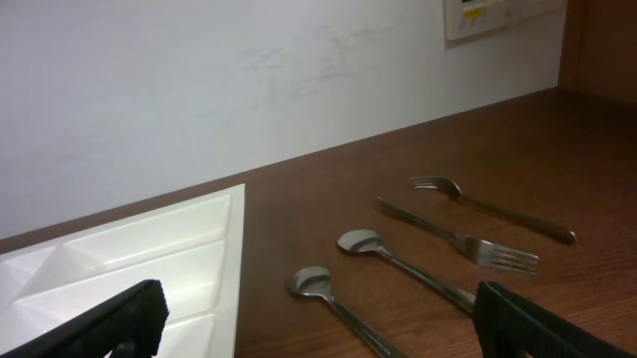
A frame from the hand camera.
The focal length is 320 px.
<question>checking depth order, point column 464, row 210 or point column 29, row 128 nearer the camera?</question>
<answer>Point column 464, row 210</answer>
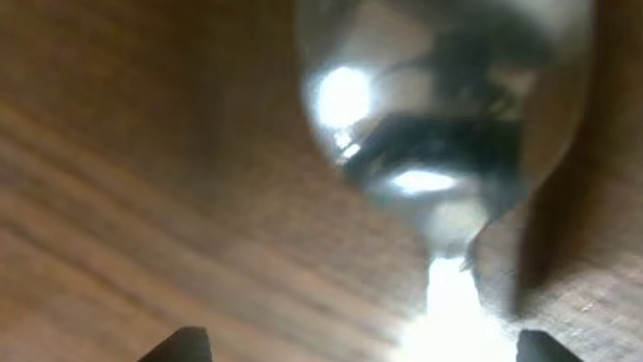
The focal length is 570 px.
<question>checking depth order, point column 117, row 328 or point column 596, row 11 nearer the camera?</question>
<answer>Point column 596, row 11</answer>
